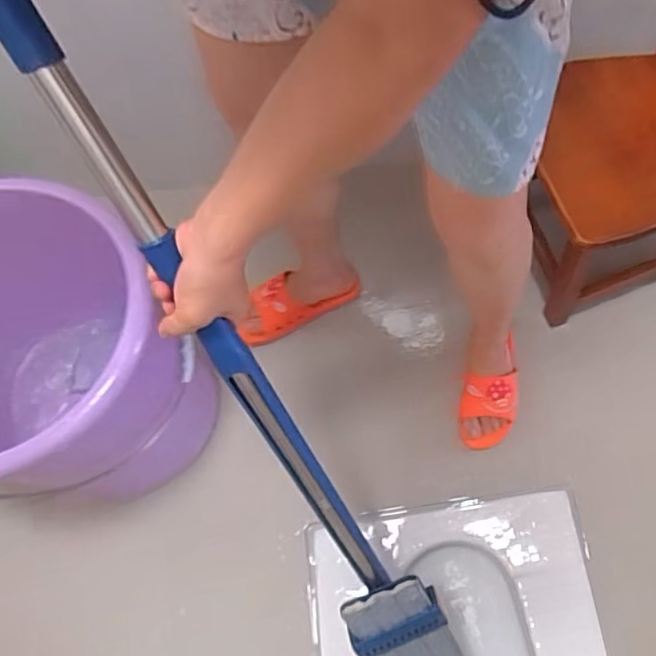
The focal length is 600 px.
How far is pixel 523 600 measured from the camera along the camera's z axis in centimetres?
87.4

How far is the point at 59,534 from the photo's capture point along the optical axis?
1156 millimetres

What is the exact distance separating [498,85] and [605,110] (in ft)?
1.58

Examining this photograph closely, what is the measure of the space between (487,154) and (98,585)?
3.272 ft

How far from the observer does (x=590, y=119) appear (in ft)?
2.91

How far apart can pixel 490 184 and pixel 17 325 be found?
0.84 metres

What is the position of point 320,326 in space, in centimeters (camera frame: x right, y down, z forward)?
(0.0, 0.2, 125.0)

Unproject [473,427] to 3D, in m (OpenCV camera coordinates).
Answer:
(0.251, 0.169, 0.965)

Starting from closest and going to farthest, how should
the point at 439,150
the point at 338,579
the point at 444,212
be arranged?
1. the point at 439,150
2. the point at 444,212
3. the point at 338,579

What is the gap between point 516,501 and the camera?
38.00 inches

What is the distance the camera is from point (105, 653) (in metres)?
1.06

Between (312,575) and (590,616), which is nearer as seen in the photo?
(590,616)

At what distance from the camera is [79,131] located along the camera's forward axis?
1.593 ft

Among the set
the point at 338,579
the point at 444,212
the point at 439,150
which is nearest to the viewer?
the point at 439,150

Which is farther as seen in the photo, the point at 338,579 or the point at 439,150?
the point at 338,579

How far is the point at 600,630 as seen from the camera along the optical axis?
813 millimetres

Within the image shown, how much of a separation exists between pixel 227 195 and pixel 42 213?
746 millimetres

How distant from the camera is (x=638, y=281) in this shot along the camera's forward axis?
3.317ft

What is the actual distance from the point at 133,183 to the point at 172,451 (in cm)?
62.8

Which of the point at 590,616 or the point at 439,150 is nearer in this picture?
the point at 439,150

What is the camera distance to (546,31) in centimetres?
50.2

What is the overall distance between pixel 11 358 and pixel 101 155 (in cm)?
70.1

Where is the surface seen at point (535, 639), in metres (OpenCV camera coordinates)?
(0.326, 0.489, 0.845)
